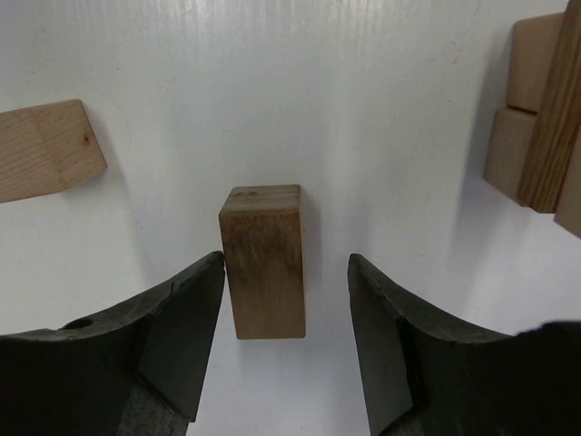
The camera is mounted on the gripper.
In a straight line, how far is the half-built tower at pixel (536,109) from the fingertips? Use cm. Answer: 10.5
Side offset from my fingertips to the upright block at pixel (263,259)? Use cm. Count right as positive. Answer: -0.7
